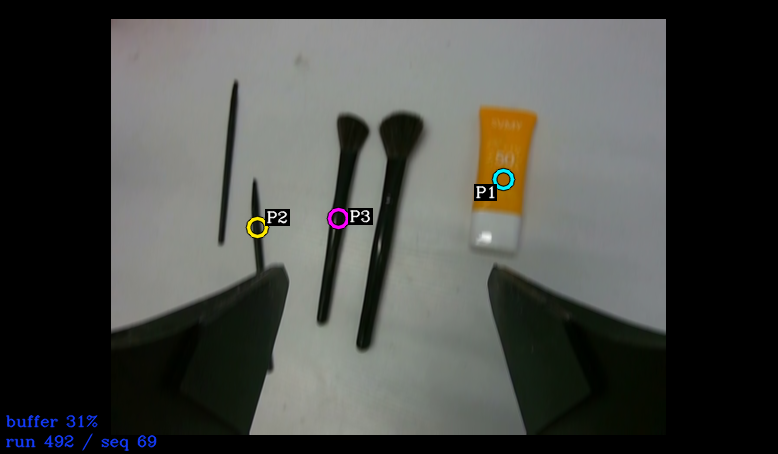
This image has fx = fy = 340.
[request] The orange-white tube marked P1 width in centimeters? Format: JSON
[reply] {"answer_cm": 3.4}
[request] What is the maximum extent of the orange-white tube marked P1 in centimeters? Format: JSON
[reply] {"answer_cm": 11.5}
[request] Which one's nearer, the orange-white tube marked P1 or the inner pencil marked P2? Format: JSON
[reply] {"answer": "orange-white tube"}
